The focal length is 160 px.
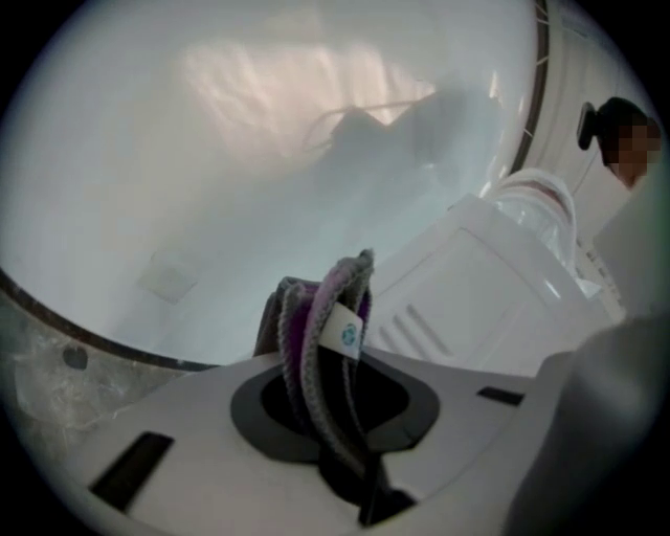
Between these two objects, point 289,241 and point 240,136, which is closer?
point 240,136

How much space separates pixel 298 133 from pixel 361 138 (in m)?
0.109

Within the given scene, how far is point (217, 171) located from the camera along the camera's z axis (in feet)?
0.510

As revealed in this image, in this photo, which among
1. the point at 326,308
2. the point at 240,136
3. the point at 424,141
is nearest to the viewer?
the point at 326,308

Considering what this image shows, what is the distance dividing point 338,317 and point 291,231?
24.2 centimetres

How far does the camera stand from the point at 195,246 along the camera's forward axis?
196 mm

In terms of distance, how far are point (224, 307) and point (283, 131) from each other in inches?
13.73

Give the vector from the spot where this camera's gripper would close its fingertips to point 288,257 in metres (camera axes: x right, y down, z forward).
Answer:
(-0.105, -0.074, 0.205)

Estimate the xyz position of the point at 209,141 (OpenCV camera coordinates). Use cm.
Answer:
(-15.0, -15.0, 12.7)

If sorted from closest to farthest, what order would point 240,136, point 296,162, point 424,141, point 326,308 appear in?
point 326,308
point 240,136
point 296,162
point 424,141

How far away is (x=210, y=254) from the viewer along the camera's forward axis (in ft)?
0.724

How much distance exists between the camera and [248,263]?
273mm

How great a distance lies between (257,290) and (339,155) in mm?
313

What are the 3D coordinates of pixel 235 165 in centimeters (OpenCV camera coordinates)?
(-13.1, -13.2, 16.4)

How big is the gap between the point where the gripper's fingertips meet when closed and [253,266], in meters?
0.246

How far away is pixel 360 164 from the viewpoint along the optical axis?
0.255 metres

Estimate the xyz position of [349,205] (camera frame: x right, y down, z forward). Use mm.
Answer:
(27, -126, 309)

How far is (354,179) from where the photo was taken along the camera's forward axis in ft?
0.891

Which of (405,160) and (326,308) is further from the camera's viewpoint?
(405,160)

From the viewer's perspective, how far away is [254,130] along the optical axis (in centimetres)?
14.5

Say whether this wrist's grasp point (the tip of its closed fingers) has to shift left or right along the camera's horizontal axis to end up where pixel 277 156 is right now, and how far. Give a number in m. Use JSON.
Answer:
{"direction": "left", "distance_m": 0.087}

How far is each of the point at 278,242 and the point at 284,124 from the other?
0.190m

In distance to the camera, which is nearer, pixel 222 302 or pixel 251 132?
pixel 251 132

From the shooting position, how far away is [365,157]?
24.9 centimetres

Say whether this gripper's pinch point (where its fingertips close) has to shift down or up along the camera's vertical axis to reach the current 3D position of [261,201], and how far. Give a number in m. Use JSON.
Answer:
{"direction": "up", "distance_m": 0.153}

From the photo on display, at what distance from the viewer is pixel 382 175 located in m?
0.297

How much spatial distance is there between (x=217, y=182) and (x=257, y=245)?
4.78 inches
